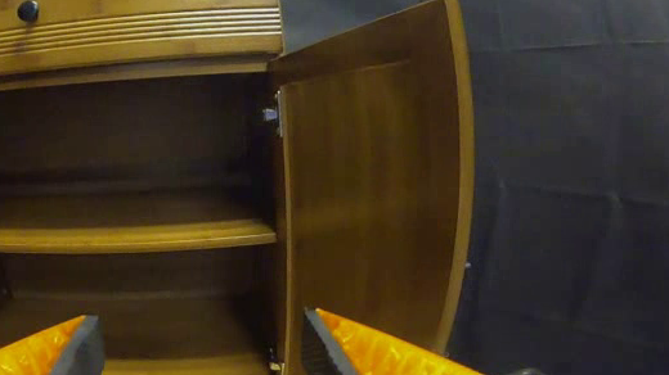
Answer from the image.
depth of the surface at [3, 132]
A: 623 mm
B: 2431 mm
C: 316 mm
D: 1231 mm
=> A
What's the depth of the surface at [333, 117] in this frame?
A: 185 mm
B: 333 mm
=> B
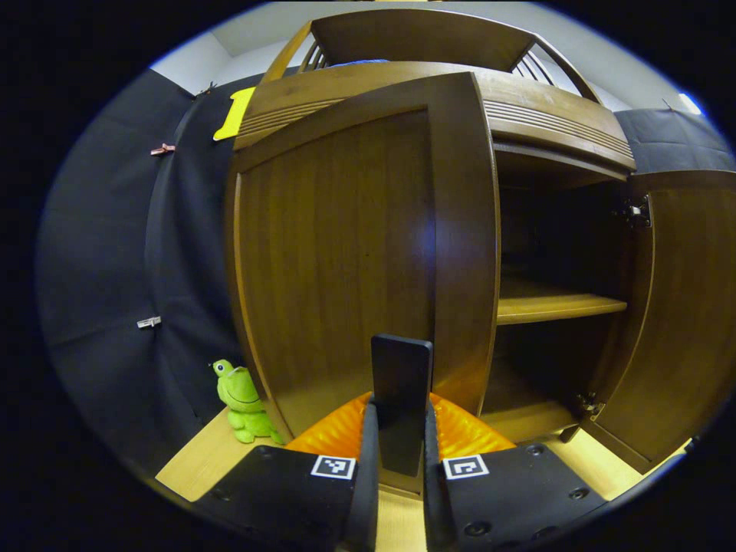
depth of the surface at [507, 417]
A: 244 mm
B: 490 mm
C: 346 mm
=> C
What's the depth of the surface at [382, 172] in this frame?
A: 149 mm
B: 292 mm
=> A
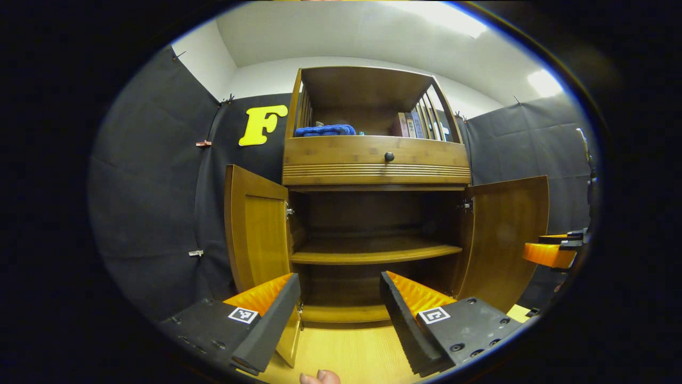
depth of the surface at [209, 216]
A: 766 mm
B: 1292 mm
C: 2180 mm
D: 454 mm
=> A
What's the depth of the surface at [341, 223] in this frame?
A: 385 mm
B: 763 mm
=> B
